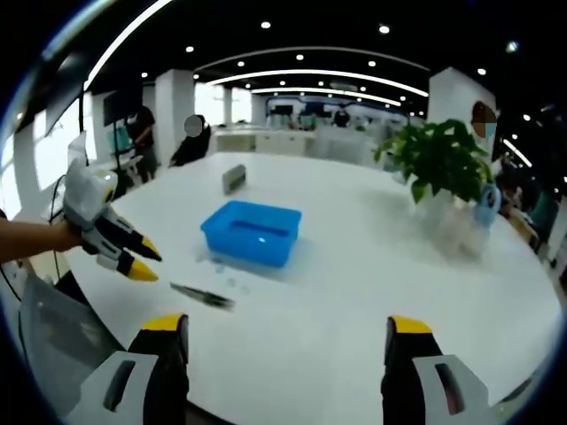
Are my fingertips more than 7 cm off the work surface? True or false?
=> True
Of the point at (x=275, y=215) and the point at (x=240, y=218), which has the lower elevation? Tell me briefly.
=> Of the point at (x=275, y=215) and the point at (x=240, y=218), the point at (x=240, y=218) is lower.
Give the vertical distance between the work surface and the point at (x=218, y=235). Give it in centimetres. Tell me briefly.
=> The point at (x=218, y=235) is 4.2 cm above the work surface.
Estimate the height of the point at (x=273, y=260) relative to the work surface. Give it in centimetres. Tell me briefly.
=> Measured up from the work surface, the point at (x=273, y=260) is at 1.8 cm.
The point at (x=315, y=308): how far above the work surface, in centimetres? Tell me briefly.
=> Relative to the work surface, the height of the point at (x=315, y=308) is 0.0 cm.
